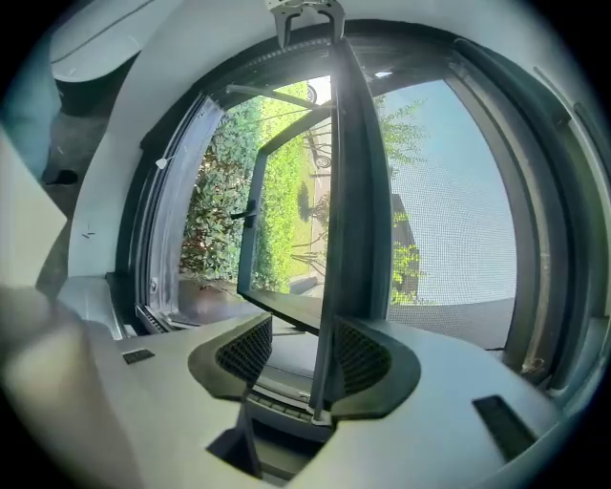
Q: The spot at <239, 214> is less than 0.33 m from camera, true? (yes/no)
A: No
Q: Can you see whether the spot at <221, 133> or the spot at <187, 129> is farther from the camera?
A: The spot at <221, 133>
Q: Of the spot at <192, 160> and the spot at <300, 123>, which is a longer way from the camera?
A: The spot at <300, 123>
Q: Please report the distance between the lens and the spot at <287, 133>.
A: 0.505 m
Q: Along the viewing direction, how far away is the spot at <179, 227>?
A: 0.337 m
